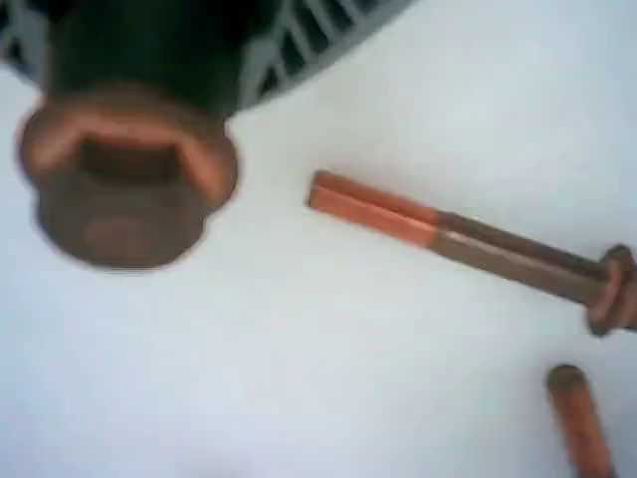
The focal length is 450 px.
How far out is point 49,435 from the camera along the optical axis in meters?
0.180

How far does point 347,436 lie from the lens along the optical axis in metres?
0.199

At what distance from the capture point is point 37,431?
18.0cm

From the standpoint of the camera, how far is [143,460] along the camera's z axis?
18.4 cm

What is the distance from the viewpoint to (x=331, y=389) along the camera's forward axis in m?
0.205

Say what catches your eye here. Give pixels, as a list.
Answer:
- sleeve [124,224]
